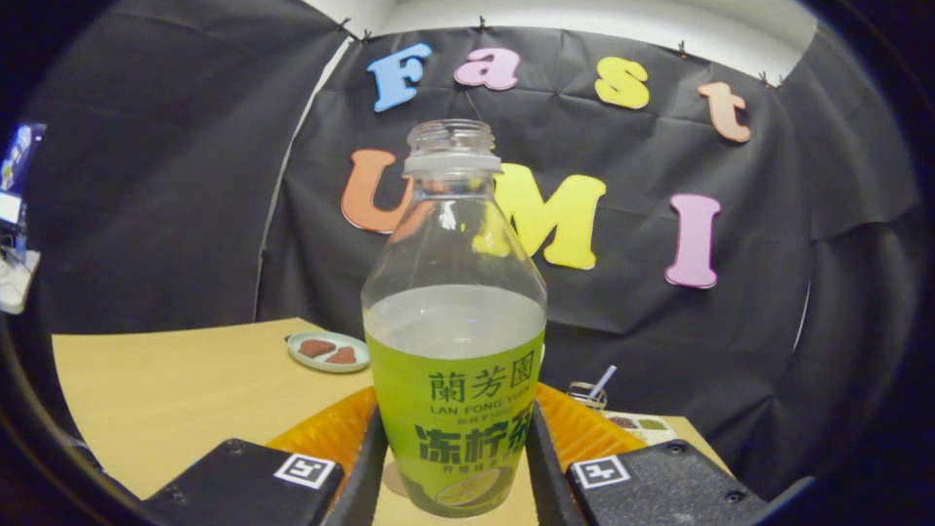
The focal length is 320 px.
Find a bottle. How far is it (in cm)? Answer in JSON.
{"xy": [454, 294], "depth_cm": 9.1}
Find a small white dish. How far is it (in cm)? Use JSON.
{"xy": [346, 341], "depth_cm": 78.0}
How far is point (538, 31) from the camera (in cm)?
83.2
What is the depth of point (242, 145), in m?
0.837
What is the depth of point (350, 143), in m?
0.985
